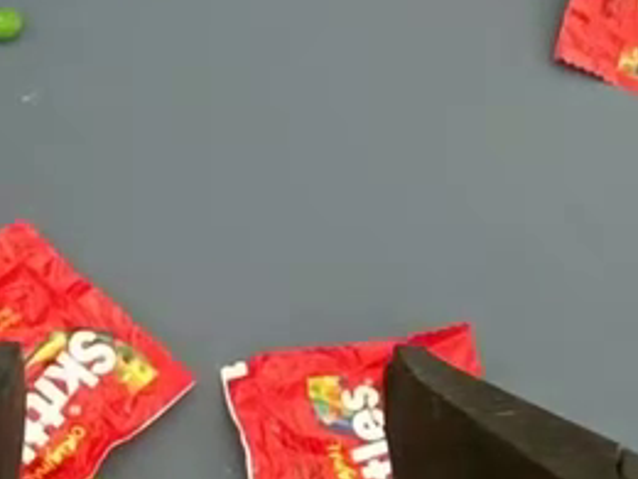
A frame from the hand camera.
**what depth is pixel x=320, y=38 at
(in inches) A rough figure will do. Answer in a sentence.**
Pixel x=320, y=38 is at a depth of 12 inches.

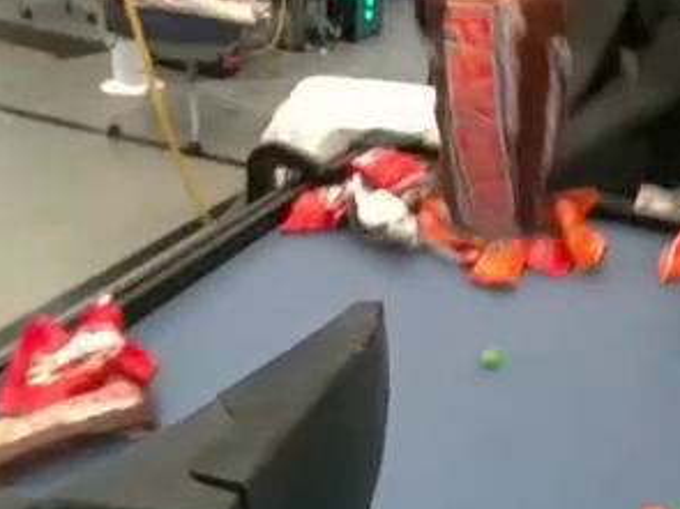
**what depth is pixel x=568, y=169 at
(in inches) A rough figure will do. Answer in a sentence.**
Pixel x=568, y=169 is at a depth of 8 inches.

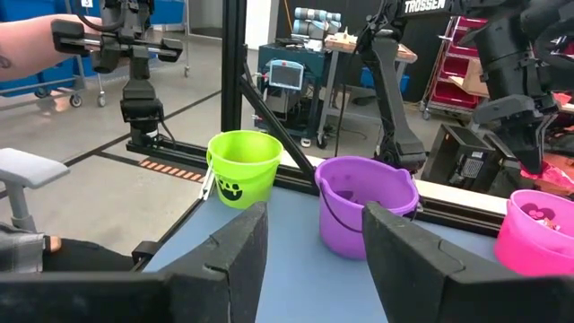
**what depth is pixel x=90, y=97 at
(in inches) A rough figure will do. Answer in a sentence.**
Pixel x=90, y=97 is at a depth of 131 inches.

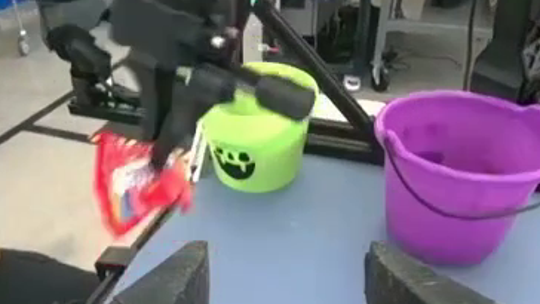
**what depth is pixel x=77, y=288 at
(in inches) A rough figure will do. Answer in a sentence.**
Pixel x=77, y=288 is at a depth of 27 inches.

